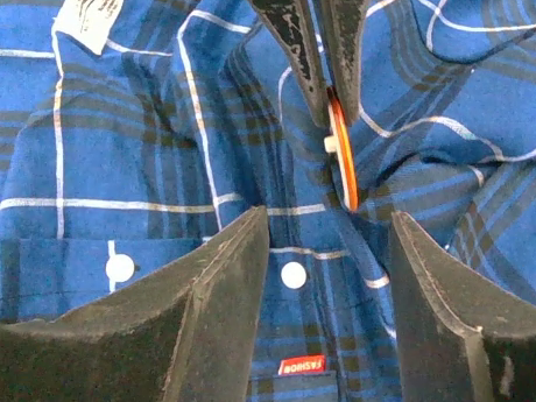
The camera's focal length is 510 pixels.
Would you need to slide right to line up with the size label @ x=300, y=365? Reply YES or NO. NO
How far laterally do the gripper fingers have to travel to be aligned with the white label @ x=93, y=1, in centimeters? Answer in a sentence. I need to move sideways to line up with the white label @ x=93, y=1, and the move is 13 centimeters left.
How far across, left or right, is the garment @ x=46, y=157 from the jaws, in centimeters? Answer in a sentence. The lateral shift required before the jaws line up with the garment @ x=46, y=157 is 14 centimeters left.
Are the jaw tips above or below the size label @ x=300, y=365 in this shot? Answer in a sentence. In the shot, the jaw tips are above the size label @ x=300, y=365.
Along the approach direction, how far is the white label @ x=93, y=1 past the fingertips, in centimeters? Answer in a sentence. In the gripper's forward direction, the gap from the tips to the white label @ x=93, y=1 measures 16 centimeters.
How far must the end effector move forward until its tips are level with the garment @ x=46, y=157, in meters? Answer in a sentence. Depth-wise, along the approach, the garment @ x=46, y=157 lies in front of the fingers by 0.07 meters.
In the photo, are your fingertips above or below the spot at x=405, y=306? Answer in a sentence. The fingertips appear above the spot at x=405, y=306 in the photo.
